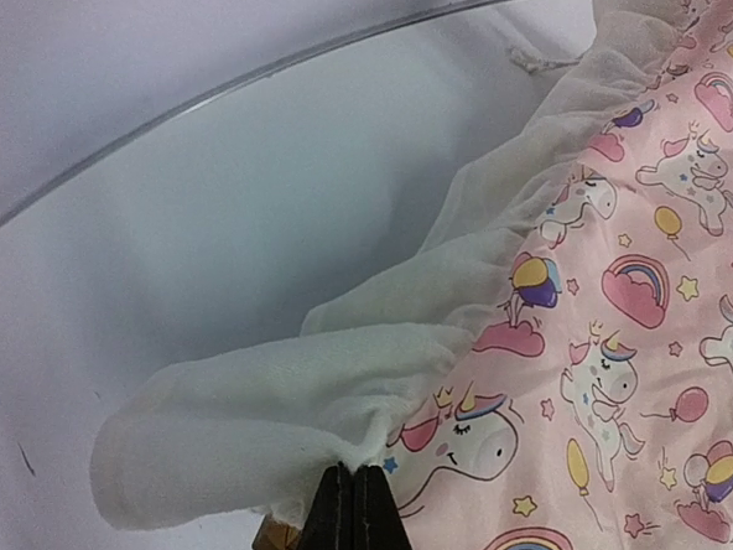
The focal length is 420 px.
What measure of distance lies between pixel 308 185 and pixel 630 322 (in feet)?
0.777

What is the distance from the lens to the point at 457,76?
1.223 ft

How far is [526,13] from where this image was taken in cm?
43.6

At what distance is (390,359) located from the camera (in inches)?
5.50

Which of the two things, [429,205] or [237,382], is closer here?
[237,382]

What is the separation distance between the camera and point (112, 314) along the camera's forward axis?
0.259 m

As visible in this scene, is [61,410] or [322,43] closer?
[61,410]

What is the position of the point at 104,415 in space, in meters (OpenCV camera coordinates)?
(-0.175, 0.095, 0.235)

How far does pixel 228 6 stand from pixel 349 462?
0.330m

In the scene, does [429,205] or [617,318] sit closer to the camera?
[617,318]

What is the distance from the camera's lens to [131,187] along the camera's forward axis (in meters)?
0.292

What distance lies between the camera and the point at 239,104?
329mm

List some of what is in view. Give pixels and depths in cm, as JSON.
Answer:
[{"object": "quilt", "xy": [618, 352], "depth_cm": 15.6}]

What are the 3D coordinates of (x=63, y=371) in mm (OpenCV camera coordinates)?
(-213, 69, 240)

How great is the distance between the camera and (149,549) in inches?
8.28

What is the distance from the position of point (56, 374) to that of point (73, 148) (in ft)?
0.612

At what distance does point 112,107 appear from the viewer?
283mm

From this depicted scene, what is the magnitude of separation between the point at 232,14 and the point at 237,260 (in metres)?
0.202
